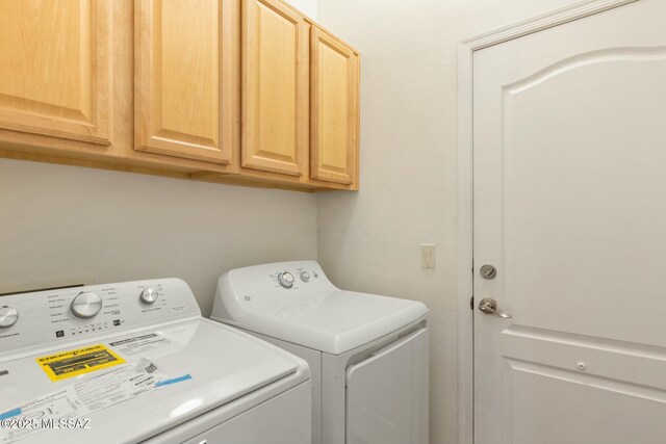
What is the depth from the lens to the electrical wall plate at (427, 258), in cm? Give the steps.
Edges: (428, 244), (428, 269)
Real size parallel to the image plane ≈ 12.4 cm
Size in the image = 269 − 244 = 25 px
Focal length ≈ 360 px
Depth = focal length × real size / size in the image = 360 × 12.4 / 25 = 178.6 cm
